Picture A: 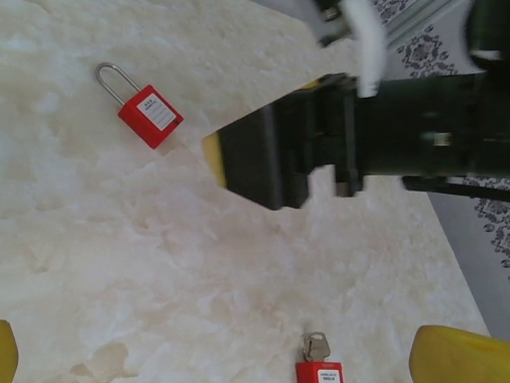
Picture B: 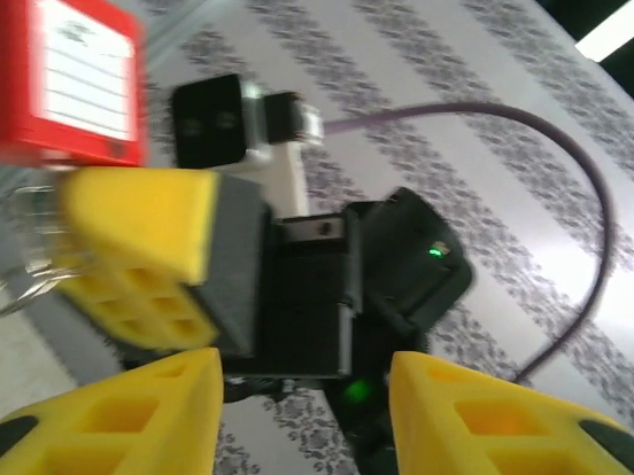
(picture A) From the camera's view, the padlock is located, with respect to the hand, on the left.
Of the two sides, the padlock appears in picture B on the left.
